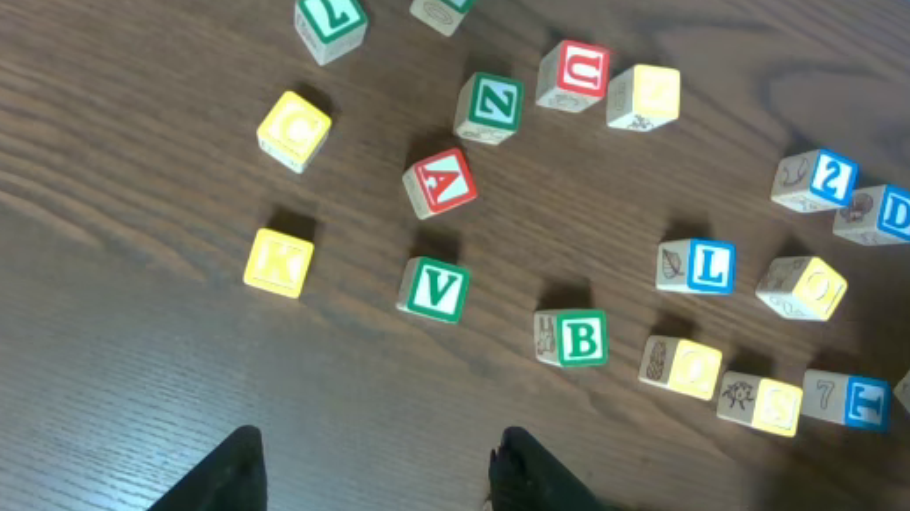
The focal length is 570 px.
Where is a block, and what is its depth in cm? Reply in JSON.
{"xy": [881, 222], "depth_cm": 35.4}
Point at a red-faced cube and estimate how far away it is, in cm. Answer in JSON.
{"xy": [571, 85], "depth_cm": 32.8}
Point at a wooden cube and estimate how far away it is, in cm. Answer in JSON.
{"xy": [801, 287], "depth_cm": 34.3}
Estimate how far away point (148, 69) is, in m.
0.322
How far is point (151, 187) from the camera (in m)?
0.319
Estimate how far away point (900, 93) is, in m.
0.398
